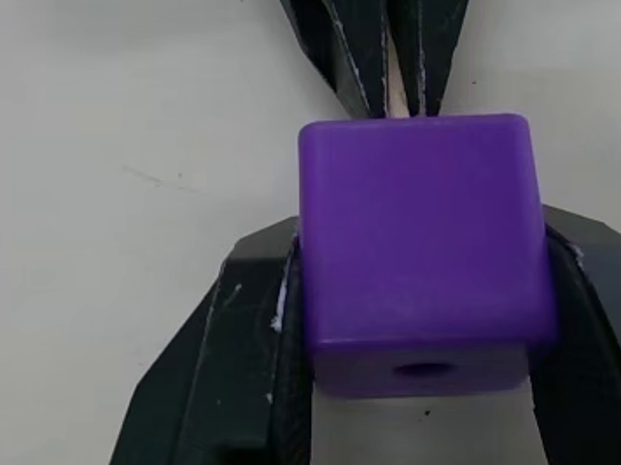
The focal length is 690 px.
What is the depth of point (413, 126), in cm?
8.3
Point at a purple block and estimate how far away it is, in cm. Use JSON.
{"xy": [422, 221], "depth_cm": 7.8}
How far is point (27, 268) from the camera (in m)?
0.10
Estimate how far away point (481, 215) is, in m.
0.08
